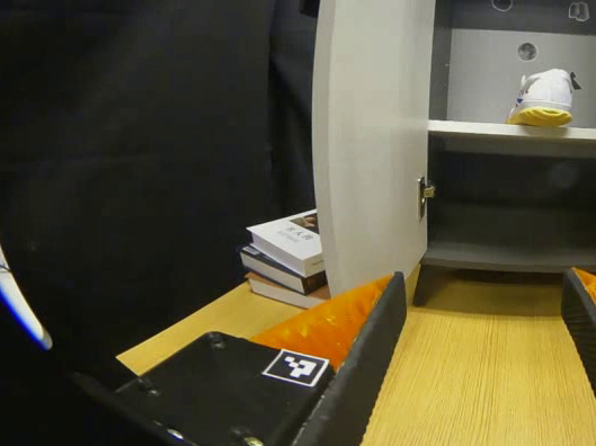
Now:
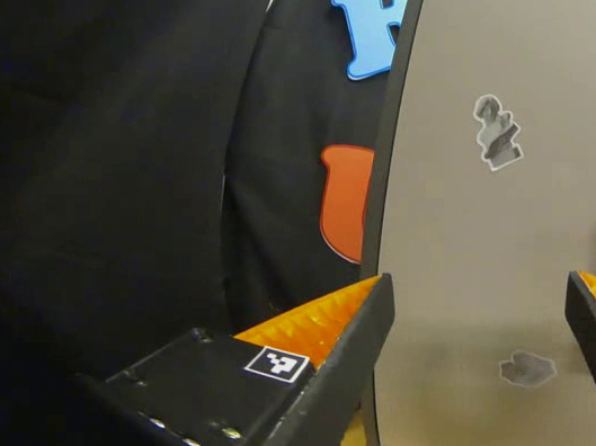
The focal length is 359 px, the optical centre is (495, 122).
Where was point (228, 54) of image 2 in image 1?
out of view
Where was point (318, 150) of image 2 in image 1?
hidden
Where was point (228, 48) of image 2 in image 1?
out of view
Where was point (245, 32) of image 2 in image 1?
out of view
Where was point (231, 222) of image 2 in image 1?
[276, 98]
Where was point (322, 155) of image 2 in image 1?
hidden
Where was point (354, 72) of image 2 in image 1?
out of view
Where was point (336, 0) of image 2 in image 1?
out of view
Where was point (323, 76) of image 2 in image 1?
out of view
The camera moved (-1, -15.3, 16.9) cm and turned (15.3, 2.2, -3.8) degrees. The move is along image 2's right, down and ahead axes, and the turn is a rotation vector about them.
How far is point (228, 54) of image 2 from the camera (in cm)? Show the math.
Match in image 1: out of view, so can't triangulate
Depth by eye: about 65.0 cm
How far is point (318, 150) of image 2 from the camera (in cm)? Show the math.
Match in image 1: hidden, so can't triangulate
Depth by eye: about 75.6 cm
